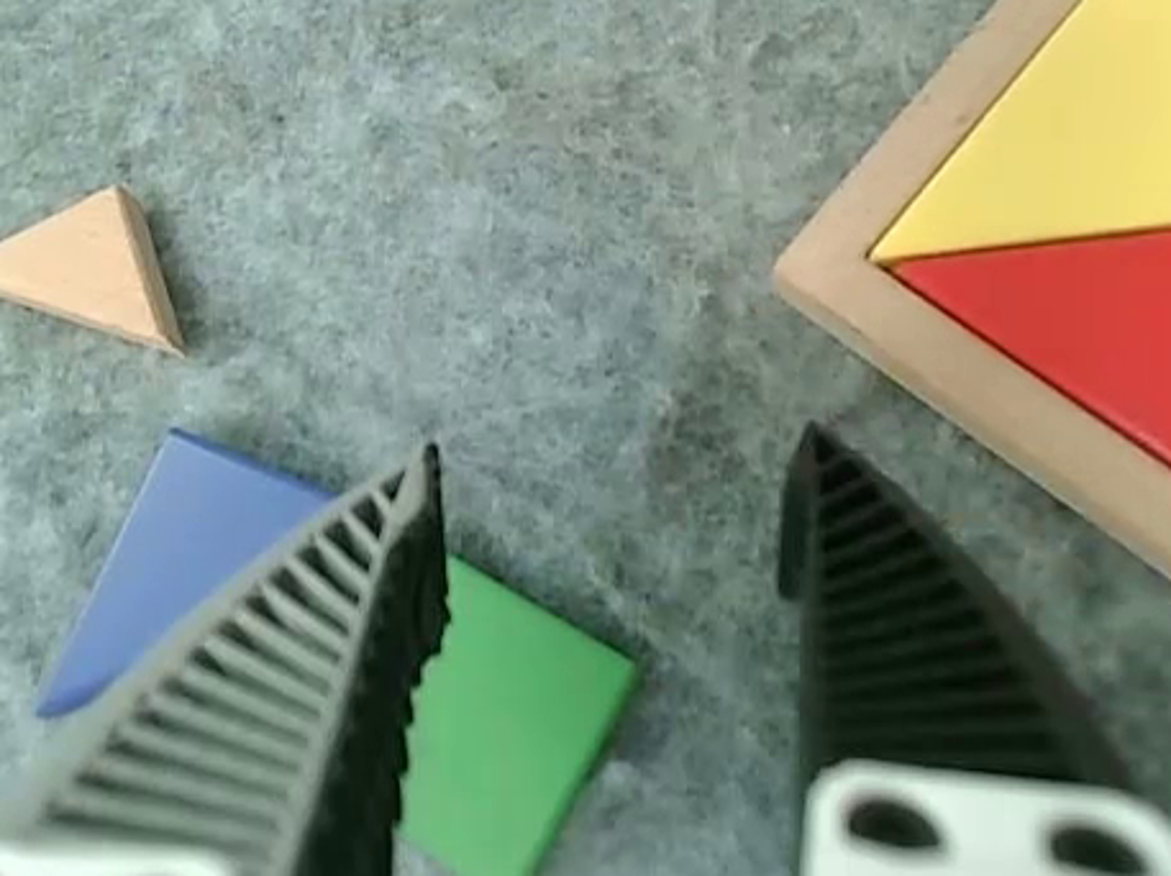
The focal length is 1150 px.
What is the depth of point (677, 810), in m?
0.155
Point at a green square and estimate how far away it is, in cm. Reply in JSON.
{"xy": [506, 721], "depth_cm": 15.3}
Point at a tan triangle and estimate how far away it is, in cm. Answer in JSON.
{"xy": [80, 270], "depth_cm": 19.6}
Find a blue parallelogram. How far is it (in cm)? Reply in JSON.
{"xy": [172, 551], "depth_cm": 17.3}
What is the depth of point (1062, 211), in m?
0.161
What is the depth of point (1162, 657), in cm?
14.7
